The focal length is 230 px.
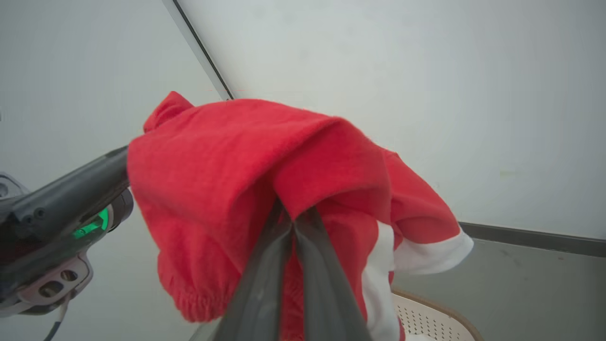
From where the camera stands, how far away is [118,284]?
60.6 centimetres

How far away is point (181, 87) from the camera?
597 millimetres

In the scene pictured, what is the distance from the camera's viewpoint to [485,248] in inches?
22.49

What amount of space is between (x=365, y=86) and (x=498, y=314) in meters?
0.552

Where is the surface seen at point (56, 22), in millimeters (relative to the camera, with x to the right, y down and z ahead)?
(-486, -324, 422)

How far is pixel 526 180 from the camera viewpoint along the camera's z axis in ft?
1.430

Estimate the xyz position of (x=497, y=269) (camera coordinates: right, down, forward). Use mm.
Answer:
(447, 188, 524)

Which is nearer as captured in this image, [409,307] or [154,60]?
[409,307]

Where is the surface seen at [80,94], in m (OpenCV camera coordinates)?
(-0.460, -0.192, 0.460)

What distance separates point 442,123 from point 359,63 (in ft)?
0.685

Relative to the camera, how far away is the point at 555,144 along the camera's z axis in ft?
1.217

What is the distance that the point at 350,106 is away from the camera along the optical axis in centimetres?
56.3

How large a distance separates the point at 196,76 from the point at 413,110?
554mm

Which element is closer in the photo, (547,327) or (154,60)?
(547,327)

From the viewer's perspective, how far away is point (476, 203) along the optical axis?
533 mm

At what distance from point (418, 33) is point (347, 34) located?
0.439 ft

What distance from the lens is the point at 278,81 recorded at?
2.101 feet

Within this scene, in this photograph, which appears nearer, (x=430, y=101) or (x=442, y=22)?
(x=442, y=22)

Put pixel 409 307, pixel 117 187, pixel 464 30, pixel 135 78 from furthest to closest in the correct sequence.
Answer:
pixel 135 78
pixel 409 307
pixel 464 30
pixel 117 187

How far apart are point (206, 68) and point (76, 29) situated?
0.275 m

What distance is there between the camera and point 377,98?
0.507 metres

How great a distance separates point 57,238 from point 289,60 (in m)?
0.575

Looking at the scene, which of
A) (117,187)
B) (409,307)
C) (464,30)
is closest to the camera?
(117,187)
